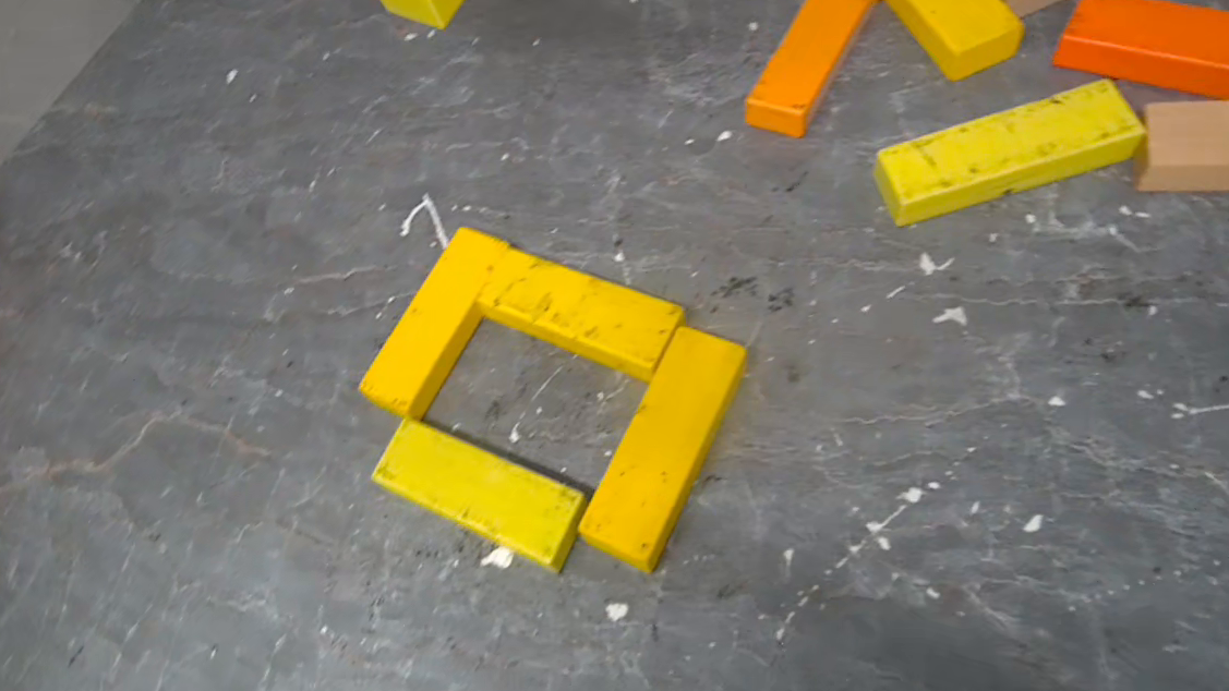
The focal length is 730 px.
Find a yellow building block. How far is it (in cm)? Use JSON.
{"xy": [1068, 134], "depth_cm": 28.7}
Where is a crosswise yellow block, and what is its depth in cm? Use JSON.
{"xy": [507, 502], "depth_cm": 28.7}
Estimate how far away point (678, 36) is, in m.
0.387
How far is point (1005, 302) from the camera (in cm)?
28.2
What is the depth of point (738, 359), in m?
0.285
